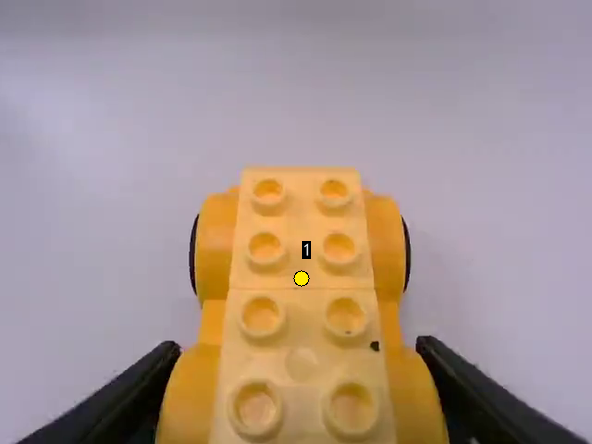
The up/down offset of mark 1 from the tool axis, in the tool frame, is 1.1 inches up.
